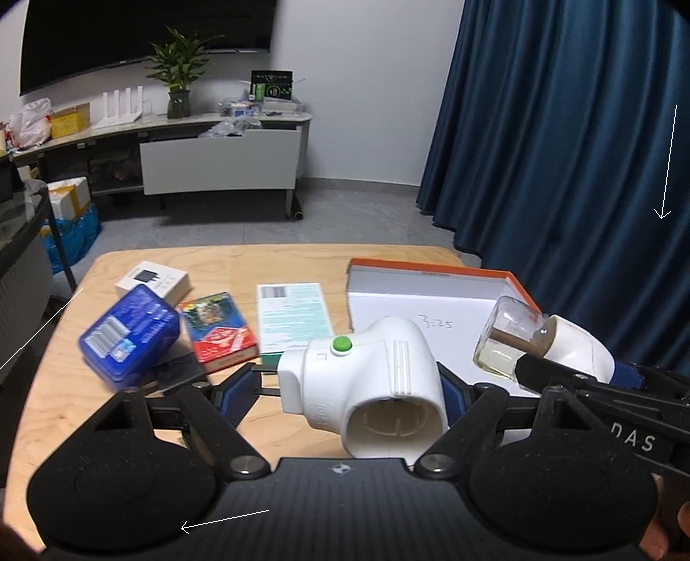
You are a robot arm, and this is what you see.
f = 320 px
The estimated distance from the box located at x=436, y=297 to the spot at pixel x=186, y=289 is 30.7 centimeters.
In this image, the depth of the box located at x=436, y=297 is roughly 40.3 centimeters.
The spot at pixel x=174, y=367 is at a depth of 24.3 centimeters.
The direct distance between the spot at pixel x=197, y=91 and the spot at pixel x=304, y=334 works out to 149.1 centimeters.
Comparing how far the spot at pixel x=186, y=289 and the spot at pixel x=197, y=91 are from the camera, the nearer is the spot at pixel x=186, y=289.
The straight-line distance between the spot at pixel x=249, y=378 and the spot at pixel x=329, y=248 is 35.7 centimeters.
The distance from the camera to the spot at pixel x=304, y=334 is 28.6 centimeters.
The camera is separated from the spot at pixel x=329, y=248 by 46.8 centimeters.
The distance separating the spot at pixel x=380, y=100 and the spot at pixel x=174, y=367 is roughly 160.7 centimeters.
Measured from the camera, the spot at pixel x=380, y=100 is 141.1 centimeters away.
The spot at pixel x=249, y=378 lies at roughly 12.7 centimeters from the camera.
